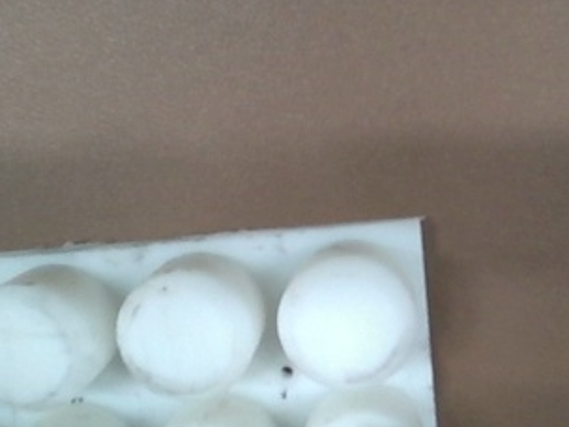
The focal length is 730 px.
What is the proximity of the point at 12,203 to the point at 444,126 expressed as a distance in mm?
95

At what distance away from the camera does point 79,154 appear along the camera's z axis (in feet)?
0.526

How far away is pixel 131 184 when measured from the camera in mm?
160

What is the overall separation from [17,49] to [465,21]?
0.305ft

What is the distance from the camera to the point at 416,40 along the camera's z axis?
0.146m

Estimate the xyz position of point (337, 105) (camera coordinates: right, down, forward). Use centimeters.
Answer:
(1.1, -2.2, 15.1)

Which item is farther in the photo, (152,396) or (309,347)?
(152,396)

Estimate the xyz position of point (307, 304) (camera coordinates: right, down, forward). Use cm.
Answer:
(0.5, 1.7, 13.6)

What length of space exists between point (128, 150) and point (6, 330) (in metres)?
0.044

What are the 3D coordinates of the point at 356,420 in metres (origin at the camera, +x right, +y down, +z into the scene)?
(0.014, 0.041, 0.141)

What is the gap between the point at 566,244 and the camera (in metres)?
0.149

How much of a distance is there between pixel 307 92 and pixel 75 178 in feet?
0.176

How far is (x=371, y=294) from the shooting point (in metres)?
0.134

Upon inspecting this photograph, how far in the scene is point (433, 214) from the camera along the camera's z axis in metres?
0.152

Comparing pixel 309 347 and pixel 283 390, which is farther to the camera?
pixel 283 390

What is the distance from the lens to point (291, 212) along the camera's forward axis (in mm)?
157

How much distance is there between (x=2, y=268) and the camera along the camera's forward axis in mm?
161

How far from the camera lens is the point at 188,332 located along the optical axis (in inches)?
5.51
